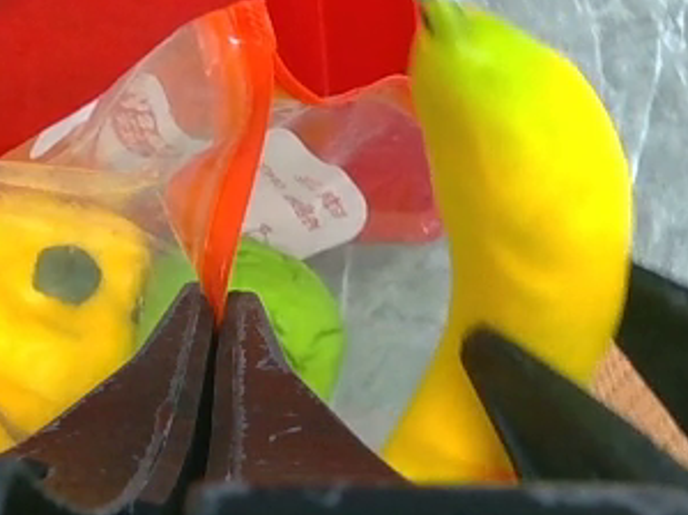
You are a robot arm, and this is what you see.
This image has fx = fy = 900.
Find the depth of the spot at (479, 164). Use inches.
6.6
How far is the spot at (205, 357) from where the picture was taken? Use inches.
4.4
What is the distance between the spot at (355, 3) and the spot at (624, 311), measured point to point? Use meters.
0.308
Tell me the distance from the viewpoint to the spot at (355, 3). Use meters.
0.484
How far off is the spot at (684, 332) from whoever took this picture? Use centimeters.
21.1
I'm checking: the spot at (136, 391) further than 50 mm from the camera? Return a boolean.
True
